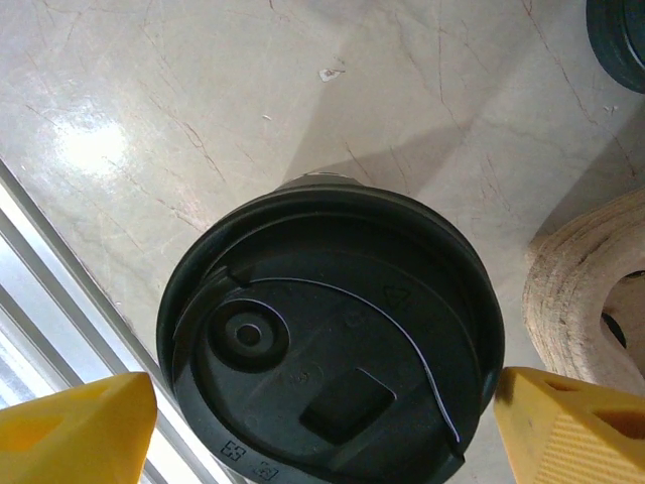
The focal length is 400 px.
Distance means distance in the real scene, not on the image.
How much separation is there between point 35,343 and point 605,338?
0.285m

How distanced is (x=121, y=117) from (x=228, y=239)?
13.5 cm

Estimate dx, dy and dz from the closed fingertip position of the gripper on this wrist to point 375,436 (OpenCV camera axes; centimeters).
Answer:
(1.2, 1.2, 0.2)

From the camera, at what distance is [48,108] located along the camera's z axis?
0.619 feet

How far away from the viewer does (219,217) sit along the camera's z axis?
0.206 meters

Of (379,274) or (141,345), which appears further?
(141,345)

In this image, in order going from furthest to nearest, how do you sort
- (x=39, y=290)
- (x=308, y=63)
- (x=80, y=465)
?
(x=39, y=290)
(x=308, y=63)
(x=80, y=465)

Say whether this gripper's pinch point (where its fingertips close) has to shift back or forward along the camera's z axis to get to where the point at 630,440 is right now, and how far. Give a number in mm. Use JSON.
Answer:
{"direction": "back", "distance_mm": 32}

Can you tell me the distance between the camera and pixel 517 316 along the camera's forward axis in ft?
0.735

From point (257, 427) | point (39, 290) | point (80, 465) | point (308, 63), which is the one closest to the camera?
point (80, 465)

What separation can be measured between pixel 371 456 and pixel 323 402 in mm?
19

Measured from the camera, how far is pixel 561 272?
0.150m

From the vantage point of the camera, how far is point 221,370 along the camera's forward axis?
0.091 meters

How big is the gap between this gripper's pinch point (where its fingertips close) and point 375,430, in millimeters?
16

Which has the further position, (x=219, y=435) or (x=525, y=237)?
(x=525, y=237)

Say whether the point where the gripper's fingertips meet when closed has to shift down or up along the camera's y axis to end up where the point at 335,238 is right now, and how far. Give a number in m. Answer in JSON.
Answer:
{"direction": "up", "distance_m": 0.036}

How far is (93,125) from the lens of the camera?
0.191 meters

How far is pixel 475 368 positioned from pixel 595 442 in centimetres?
2.7

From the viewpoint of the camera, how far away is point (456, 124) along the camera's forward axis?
0.190m

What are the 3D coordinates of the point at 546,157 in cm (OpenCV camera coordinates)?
(11.4, -4.3, 19.5)

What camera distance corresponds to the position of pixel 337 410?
3.70 inches

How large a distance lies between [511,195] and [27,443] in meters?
0.209

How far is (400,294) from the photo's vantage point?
3.24 inches

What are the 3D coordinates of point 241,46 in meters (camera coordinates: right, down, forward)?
(-0.035, -0.090, 0.180)

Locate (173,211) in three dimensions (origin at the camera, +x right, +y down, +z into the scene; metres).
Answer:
(-0.075, -0.017, 0.205)

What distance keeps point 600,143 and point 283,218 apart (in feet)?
0.601

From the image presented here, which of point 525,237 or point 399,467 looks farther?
point 525,237
